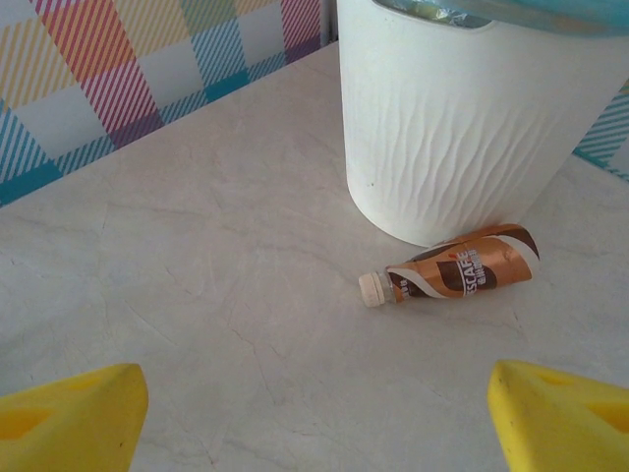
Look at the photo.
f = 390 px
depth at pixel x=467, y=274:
0.35 m.
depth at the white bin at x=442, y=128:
0.29 m.
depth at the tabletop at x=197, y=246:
0.44 m.
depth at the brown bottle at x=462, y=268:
0.35 m.
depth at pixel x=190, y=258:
0.43 m.
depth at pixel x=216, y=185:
0.50 m.
